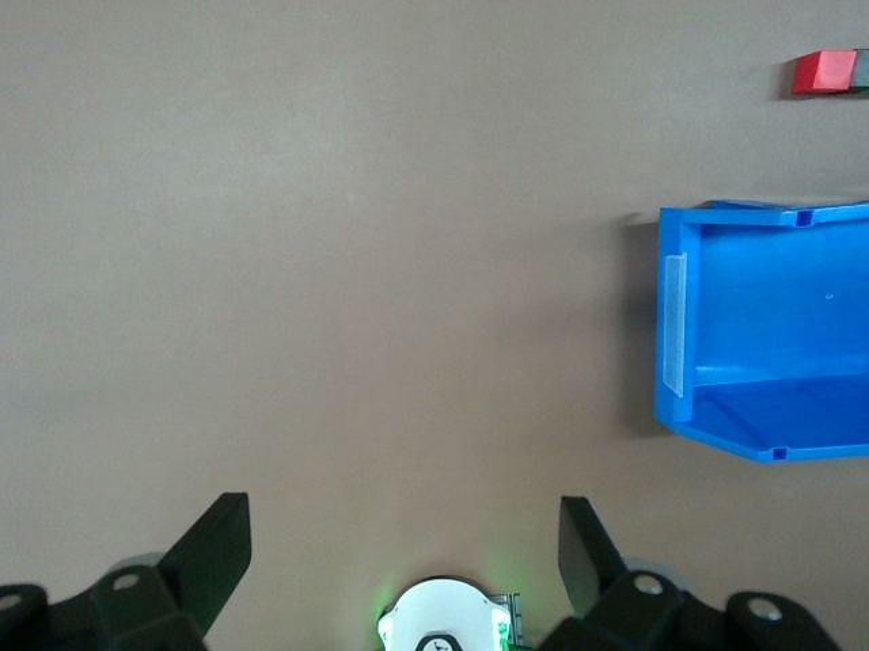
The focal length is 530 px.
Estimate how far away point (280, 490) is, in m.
0.68
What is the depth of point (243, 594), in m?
0.73
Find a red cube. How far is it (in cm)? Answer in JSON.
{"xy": [823, 72], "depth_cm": 50.5}
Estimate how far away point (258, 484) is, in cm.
67.9
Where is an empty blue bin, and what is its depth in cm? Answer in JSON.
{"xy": [672, 341], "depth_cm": 56.9}
